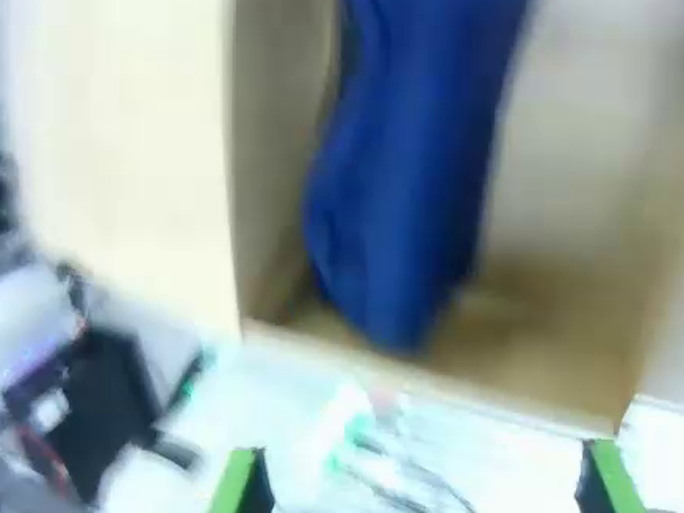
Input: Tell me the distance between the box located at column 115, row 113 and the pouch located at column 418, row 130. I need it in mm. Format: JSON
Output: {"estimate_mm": 164}
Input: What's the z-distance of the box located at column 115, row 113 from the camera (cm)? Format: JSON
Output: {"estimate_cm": 26.4}
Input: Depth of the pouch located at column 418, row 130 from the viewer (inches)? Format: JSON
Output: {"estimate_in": 7.3}
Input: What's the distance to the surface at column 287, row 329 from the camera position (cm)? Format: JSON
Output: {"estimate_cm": 26.3}
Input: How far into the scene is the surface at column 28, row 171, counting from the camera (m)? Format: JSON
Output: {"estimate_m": 0.351}
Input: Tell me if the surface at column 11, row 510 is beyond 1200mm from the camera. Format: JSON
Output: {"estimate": true}
